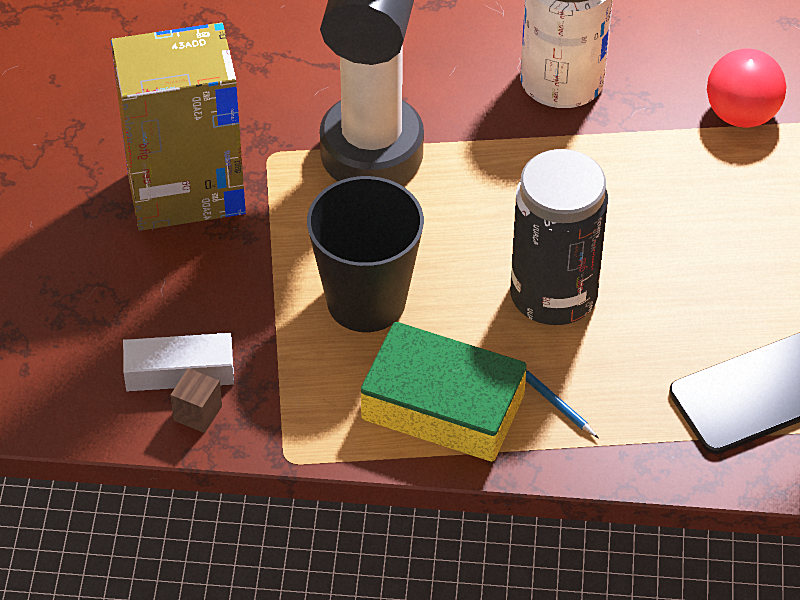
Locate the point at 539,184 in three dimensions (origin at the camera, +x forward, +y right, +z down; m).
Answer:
(1.856, 0.106, -0.088)

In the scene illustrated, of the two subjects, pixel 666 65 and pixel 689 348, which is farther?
pixel 666 65

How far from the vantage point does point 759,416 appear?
1.887 m

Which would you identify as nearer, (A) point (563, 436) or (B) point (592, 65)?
(A) point (563, 436)

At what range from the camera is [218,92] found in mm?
1903

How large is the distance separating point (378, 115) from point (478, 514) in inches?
31.01

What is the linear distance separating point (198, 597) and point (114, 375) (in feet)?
2.391

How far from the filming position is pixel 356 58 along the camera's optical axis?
6.305ft

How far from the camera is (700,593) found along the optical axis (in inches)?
102.65

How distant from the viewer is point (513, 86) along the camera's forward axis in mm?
2114

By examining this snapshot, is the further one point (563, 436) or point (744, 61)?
point (744, 61)

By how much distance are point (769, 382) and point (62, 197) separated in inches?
23.74

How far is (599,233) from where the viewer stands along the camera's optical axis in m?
1.879

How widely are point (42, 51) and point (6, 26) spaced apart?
0.046 metres

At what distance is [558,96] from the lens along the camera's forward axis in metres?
2.079

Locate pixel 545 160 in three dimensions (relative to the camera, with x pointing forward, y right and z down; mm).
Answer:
(1871, 112, -107)

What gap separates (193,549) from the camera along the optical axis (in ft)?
8.660

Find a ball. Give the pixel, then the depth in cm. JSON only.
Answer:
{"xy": [746, 87], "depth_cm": 203.4}

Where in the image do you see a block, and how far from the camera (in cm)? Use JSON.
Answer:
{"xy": [196, 400], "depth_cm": 186.4}
